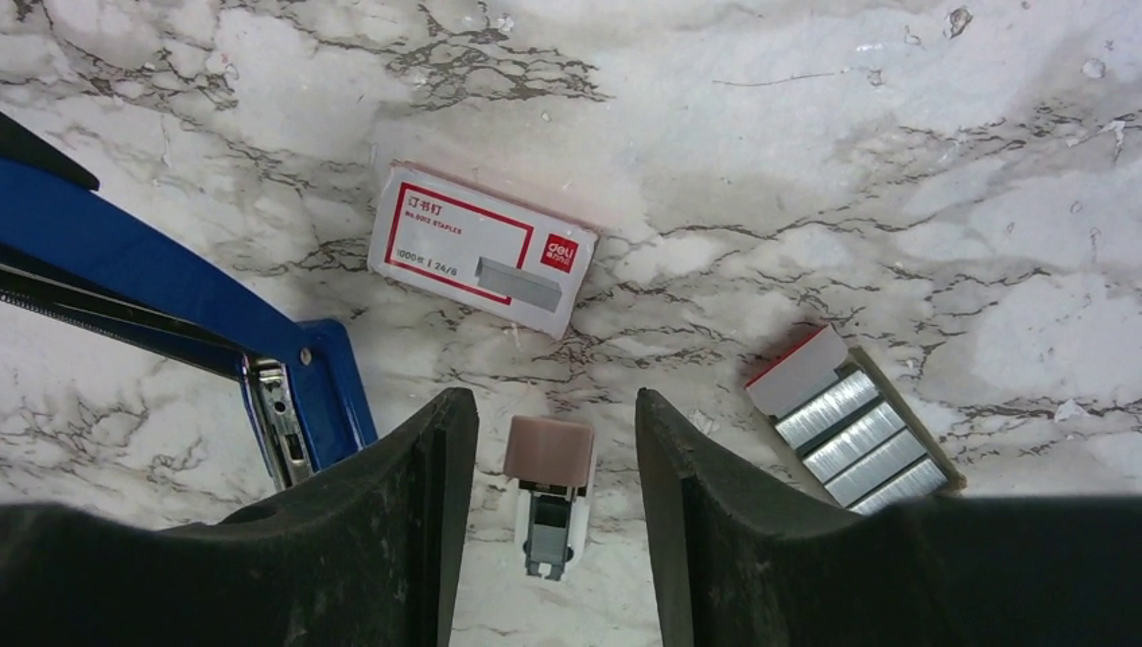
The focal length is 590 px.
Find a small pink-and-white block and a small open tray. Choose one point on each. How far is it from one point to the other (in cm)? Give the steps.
Small pink-and-white block: at (548, 456), depth ≈ 14.5 cm
Small open tray: at (795, 371), depth ≈ 19.1 cm
Gap across the image ≈ 8.1 cm
Depth gap = 19.1 − 14.5 = 4.6 cm
Total distance = √(gap across the image² + depth gap²) = √(8.1² + 4.6²) = 9.3 cm
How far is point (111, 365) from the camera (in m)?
0.229
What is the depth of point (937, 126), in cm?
17.5
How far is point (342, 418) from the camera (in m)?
0.214
